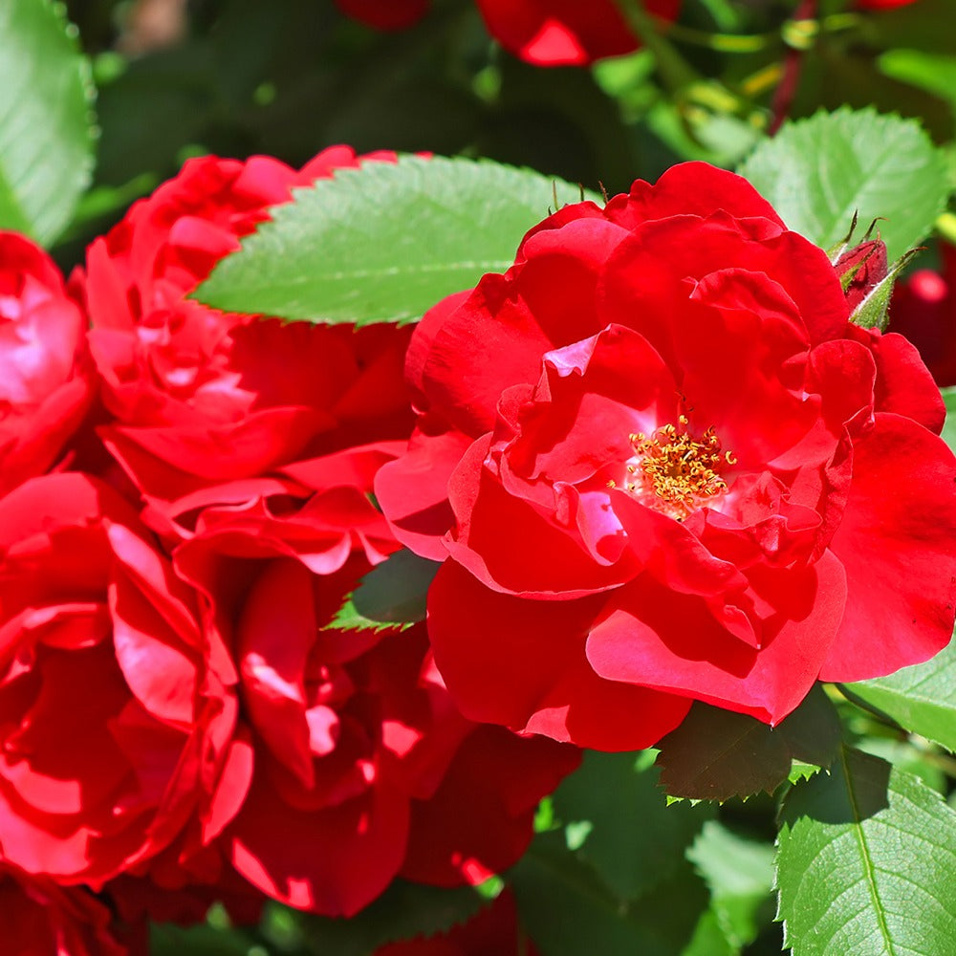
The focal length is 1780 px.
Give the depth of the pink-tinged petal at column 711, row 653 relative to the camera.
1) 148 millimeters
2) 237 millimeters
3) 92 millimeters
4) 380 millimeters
1
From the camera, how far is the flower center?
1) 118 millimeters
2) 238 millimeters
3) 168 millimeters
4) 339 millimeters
3
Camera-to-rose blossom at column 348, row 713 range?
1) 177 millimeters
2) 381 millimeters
1
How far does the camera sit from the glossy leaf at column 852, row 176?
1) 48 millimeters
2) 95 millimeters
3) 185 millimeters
3
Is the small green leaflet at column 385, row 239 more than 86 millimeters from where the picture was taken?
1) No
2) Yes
2
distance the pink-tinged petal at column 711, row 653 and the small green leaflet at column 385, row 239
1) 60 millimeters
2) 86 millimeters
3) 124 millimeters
1
